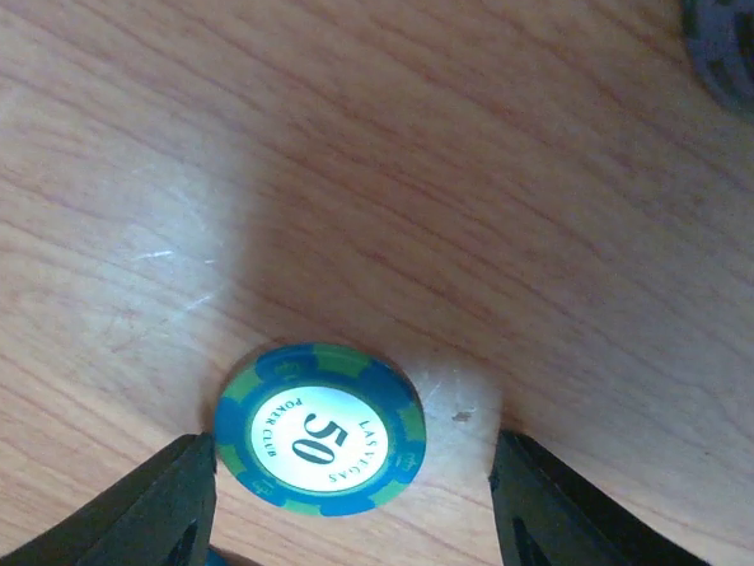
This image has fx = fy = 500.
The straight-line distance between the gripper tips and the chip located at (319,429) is 1 cm.
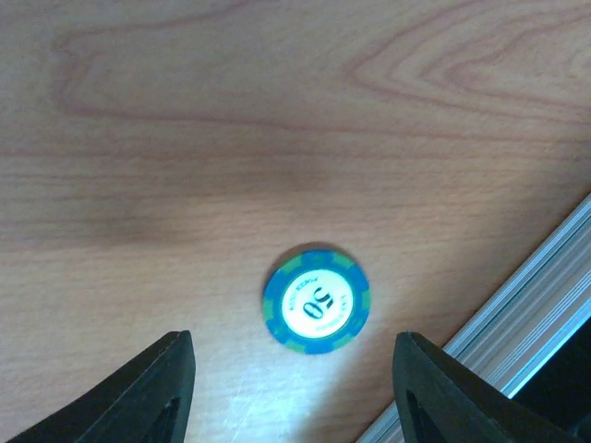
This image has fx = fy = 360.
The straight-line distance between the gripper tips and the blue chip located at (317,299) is 4 cm.
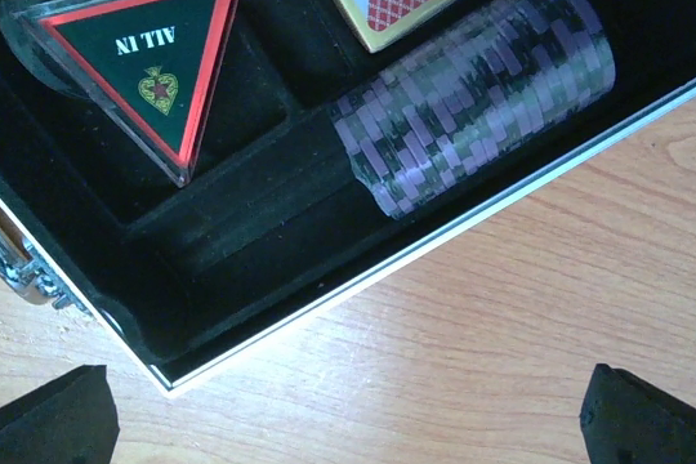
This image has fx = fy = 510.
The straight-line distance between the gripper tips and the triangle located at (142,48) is 12 cm.
